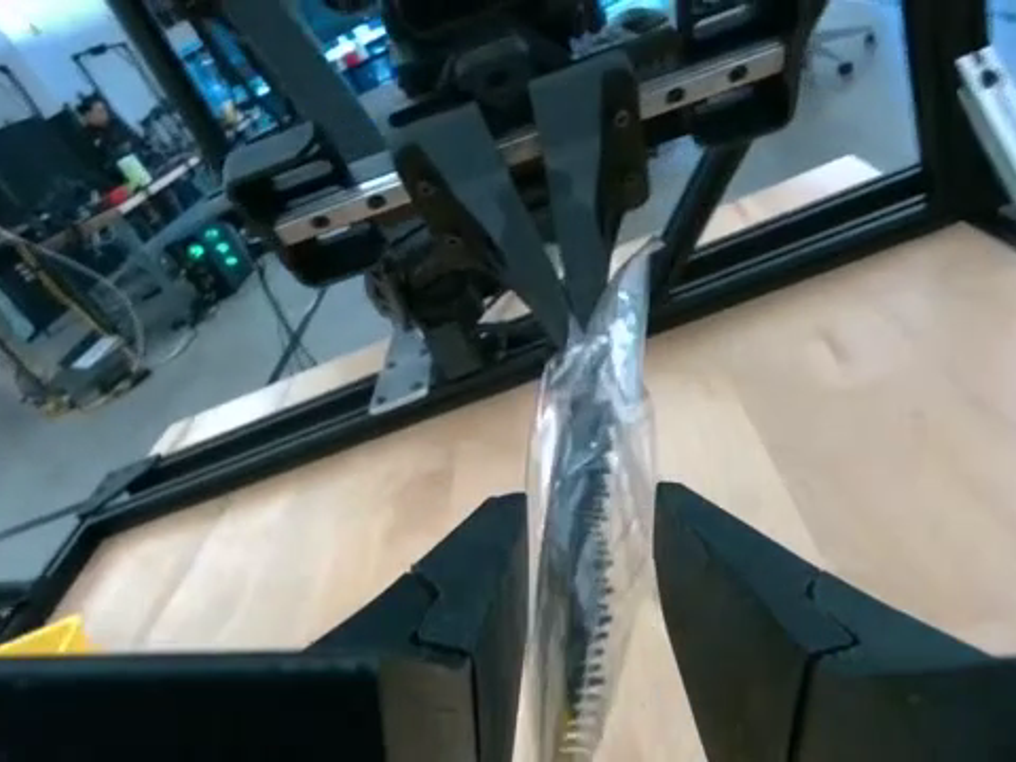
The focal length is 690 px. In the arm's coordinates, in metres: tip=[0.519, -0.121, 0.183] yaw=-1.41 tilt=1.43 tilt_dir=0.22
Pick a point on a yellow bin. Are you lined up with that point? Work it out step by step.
Yellow bin: pixel (62, 633)
Where the gripper would land if lowered vertically: below the image
Error right in the image ≈ -0.347 m
Error up in the image ≈ 0.187 m
Image right, in the arm's axes = (cos(yaw), sin(yaw)) = (cos(-1.41), sin(-1.41)) = (0.160, -0.987)
Image up, in the arm's axes = (-sin(yaw), cos(yaw)) = (0.987, 0.160)
Move = error right × image right + error up × image up = -0.347 × (0.160, -0.987) + 0.187 × (0.987, 0.160) = (0.129, 0.372) m
Goal = tip + move = (0.519, -0.121) + (0.129, 0.372) = (0.648, 0.251) m
Length of the move = √(0.129² + 0.372²) = 0.394 m
Lined up (within 0.02 m)? 0.394 ≥ 0.02, so no
